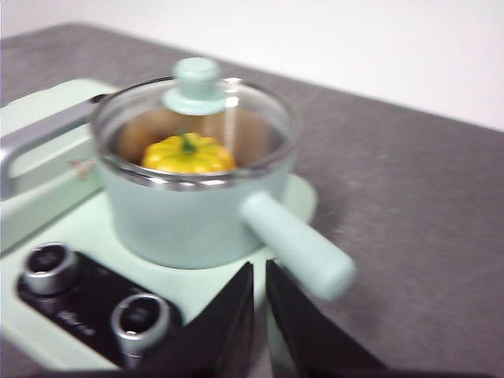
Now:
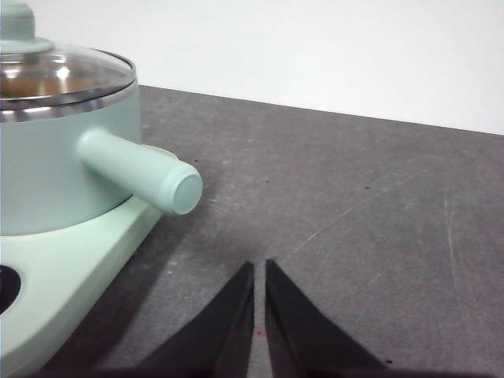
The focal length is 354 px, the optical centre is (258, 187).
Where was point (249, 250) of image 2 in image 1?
[371, 301]
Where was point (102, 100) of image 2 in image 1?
[269, 167]
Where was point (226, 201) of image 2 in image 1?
[350, 234]
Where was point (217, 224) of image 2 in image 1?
hidden
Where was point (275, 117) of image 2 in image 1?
[410, 127]
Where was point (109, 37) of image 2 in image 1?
[250, 25]
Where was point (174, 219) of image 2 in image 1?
hidden
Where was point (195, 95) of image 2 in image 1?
[326, 91]
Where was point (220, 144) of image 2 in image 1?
[349, 159]
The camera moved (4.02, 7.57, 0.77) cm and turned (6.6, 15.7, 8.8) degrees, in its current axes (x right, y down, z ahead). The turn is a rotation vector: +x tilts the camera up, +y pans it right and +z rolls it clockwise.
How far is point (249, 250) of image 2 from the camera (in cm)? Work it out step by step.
In image 1: (371, 301)
Lens distortion: small
Corrected for the turn = (371, 301) rotated by (-6.6, -15.7, -8.8) degrees = (292, 329)
Disparity in y = 329 - 250 = 79 px
Pixels from centre = 329 - 187 = 142 px
Depth = (focal length * move down - pixels from centre * move ahead) / disparity = (354 * 7.57 - 142 * 0.77) / 79 = (2679.78 - 109.34) / 79 = 2570.44 / 79 = 32.5 cm
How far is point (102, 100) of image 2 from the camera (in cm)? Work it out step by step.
In image 1: (269, 167)
Lens distortion: small
Corrected for the turn = (269, 167) rotated by (-6.6, -15.7, -8.8) degrees = (170, 214)
Disparity in y = 214 - 100 = 114 px
Pixels from centre = 214 - 187 = 27 px
Depth = (focal length * move down - pixels from centre * move ahead) / disparity = (354 * 7.57 - 27 * 0.77) / 114 = (2679.78 - 20.79) / 114 = 2658.99 / 114 = 23.3 cm
